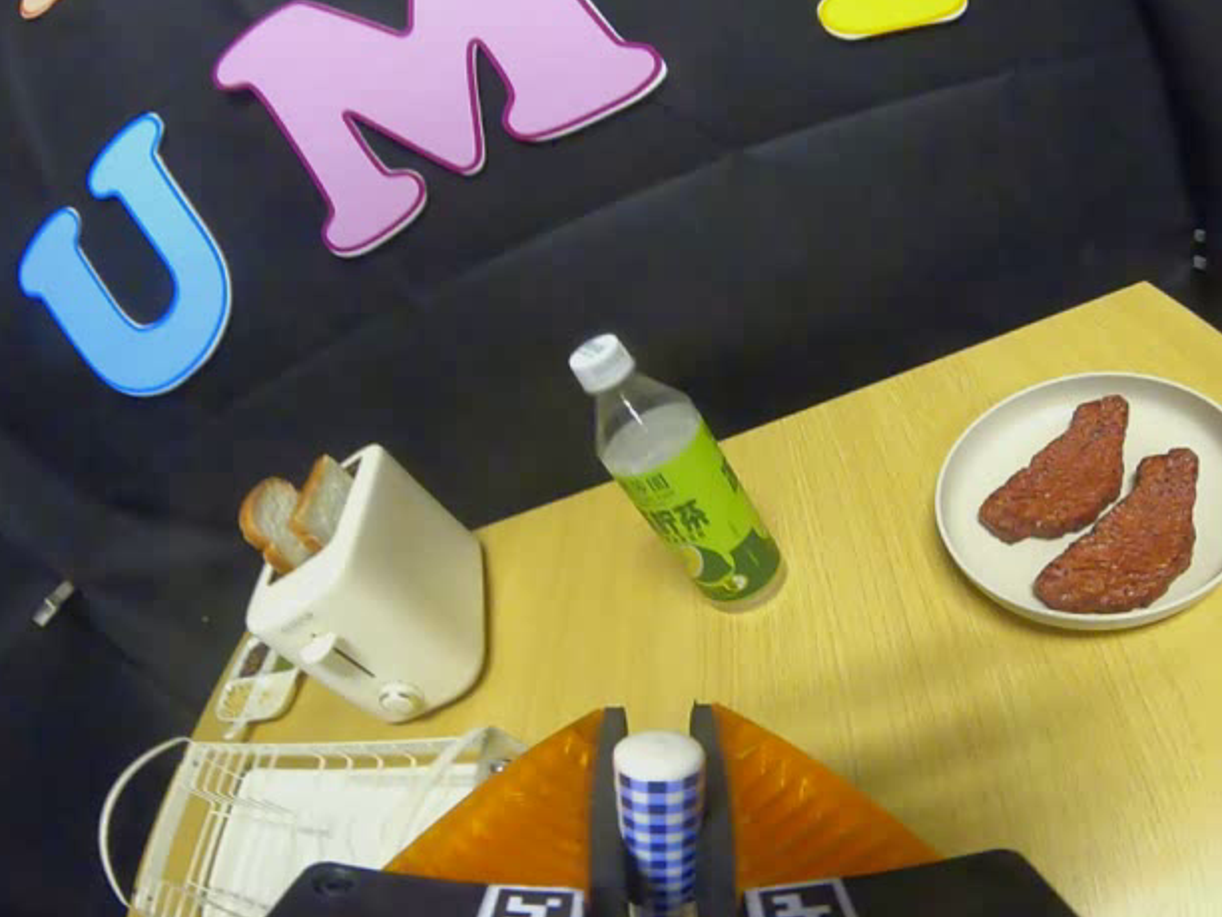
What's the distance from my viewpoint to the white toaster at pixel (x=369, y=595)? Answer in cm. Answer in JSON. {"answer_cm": 37.3}
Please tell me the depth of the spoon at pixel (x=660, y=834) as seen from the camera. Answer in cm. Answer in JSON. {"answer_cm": 8.1}
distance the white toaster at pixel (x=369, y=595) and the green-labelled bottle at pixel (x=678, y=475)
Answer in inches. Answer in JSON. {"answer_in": 8.6}
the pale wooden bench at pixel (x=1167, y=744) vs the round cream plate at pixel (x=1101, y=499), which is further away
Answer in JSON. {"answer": "round cream plate"}
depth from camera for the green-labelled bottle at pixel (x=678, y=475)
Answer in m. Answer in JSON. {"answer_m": 0.324}
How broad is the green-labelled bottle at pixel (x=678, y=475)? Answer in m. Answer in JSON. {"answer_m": 0.055}
